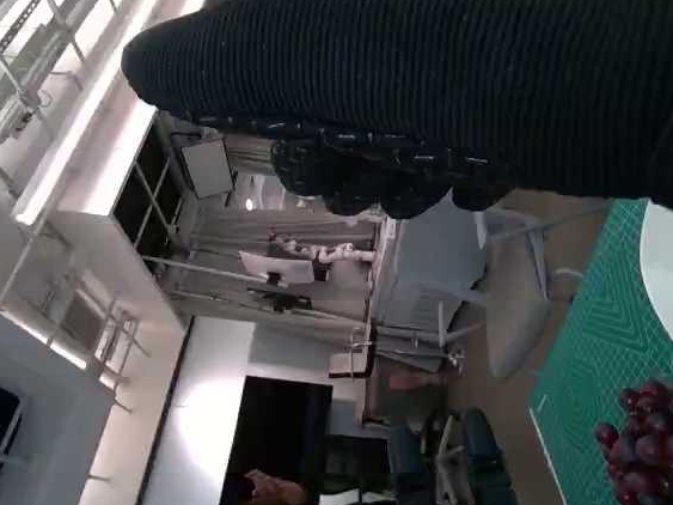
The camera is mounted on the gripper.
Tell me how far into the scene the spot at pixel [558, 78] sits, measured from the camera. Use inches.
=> 2.4
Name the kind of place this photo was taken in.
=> An indoor workspace or lab
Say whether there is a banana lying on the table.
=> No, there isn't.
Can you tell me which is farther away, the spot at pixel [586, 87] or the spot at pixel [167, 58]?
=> spot at pixel [167, 58]
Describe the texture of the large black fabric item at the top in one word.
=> Ribbed
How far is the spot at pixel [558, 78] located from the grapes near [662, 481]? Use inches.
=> 15.5
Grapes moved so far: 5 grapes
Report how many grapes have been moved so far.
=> 5 grapes have been moved so far.
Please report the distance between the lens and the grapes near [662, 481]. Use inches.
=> 13.3
